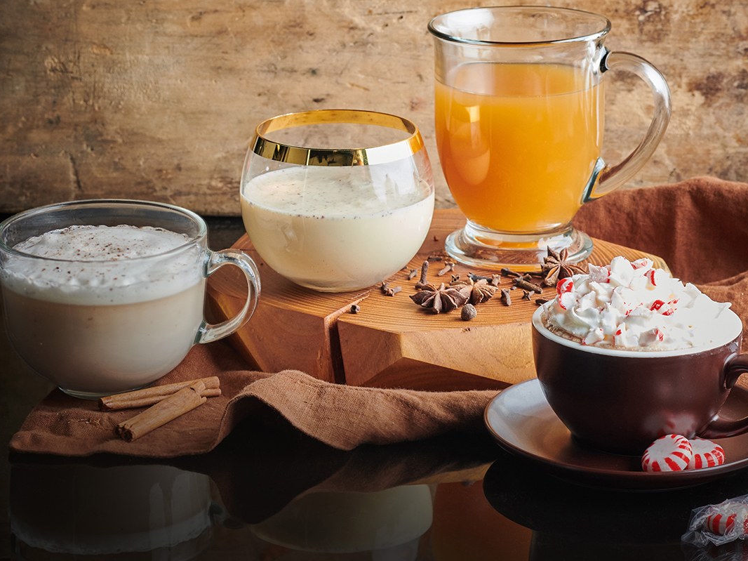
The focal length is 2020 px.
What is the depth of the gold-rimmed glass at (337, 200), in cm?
99.8
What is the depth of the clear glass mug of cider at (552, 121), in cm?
103.8
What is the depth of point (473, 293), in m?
1.008
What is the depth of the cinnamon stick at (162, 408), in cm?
94.1
